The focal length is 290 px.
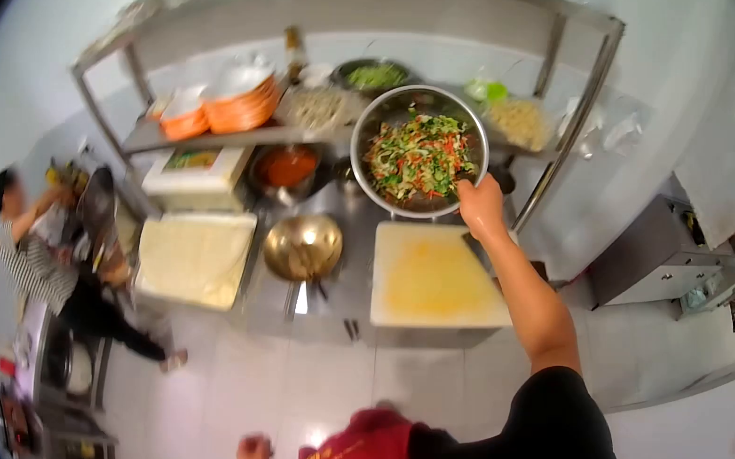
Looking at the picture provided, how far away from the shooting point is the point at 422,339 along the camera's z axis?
139.7cm

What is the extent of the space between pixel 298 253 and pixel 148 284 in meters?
0.645

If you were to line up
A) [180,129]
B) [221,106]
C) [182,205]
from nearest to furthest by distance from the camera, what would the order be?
[221,106] < [180,129] < [182,205]

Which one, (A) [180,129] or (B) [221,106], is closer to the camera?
(B) [221,106]

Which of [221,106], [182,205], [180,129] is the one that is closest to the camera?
[221,106]

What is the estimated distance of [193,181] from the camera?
0.850m

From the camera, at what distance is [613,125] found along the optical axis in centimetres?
70.3

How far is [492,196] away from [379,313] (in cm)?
51.8

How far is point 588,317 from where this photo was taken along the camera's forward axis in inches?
65.75

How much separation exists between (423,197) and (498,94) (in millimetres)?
456

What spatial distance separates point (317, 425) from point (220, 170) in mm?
1335

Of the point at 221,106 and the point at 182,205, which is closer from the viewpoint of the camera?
the point at 221,106

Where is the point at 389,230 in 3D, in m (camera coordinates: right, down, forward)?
(0.073, 0.004, 0.949)

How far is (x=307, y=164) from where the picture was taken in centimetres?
90.6

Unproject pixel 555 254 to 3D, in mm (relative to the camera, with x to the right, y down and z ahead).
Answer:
(1025, 132, 1334)

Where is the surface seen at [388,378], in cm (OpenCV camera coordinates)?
(10.4, 79.0, 138.7)

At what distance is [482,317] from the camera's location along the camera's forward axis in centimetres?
81.9

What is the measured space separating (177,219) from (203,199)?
0.475 feet

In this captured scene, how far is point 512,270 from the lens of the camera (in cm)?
38.7

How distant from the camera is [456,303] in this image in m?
0.835

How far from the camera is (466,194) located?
42.4 cm

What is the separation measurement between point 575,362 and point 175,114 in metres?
1.012

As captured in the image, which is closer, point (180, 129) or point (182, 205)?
point (180, 129)
